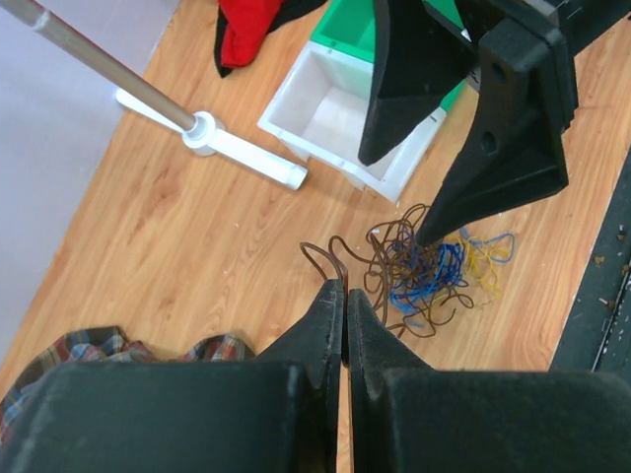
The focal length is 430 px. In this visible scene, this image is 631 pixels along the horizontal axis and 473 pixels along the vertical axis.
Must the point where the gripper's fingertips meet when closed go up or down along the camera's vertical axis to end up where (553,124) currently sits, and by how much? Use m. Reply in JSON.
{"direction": "up", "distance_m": 0.063}

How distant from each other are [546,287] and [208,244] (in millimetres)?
422

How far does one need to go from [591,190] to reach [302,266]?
335mm

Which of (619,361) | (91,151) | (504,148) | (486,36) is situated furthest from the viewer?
(91,151)

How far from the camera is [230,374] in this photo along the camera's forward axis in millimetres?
34

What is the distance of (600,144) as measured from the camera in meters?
0.431

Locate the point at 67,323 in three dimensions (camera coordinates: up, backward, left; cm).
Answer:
(-13.0, -65.6, 36.7)

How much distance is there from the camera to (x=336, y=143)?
551mm

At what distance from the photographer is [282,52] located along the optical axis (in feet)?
2.046

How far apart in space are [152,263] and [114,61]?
0.272 meters

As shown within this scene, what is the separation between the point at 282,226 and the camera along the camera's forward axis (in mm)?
556

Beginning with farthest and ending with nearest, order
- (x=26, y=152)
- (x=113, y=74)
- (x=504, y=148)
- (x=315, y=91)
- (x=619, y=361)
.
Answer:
(x=26, y=152) → (x=315, y=91) → (x=113, y=74) → (x=619, y=361) → (x=504, y=148)

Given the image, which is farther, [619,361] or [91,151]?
[91,151]

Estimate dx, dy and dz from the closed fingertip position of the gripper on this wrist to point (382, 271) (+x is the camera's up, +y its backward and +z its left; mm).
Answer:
(-20, -330, -65)

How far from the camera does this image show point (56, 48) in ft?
1.992

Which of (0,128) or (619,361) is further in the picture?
(0,128)

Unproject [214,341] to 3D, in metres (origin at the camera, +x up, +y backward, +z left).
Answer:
(-0.130, -0.536, 0.124)

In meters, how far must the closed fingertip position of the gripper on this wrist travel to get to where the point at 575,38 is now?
0.137

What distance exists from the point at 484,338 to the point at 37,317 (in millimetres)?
653

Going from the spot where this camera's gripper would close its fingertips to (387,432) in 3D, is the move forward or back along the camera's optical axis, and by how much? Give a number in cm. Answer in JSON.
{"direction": "back", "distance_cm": 11.1}

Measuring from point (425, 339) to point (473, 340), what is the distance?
0.051 metres

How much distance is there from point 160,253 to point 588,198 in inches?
21.50

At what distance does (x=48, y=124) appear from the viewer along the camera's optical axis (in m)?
0.631

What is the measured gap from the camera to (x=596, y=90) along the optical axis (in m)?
0.445

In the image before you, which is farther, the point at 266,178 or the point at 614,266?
the point at 266,178

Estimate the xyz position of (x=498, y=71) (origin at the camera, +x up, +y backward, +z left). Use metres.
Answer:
(0.057, -0.142, -0.063)

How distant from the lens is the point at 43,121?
2.045 feet
